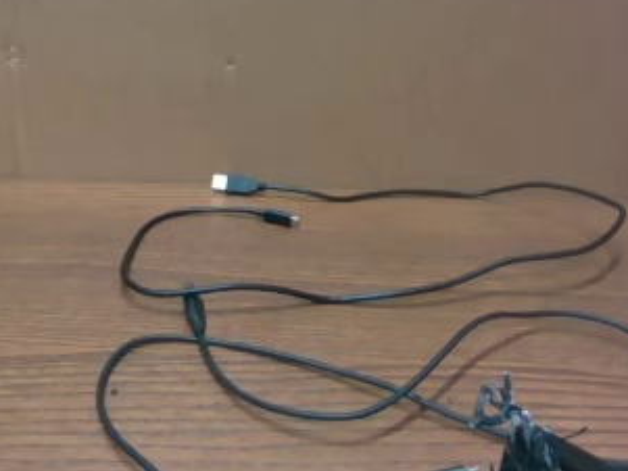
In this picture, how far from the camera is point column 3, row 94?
That's 56.6 centimeters.
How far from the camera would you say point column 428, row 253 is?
Depth: 55.1 centimeters.
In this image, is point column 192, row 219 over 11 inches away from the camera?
yes
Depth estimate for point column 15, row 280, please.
Somewhere near 44.9 centimeters.
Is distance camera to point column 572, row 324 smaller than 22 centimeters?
no
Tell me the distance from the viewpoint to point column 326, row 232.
56.6 centimeters or so.
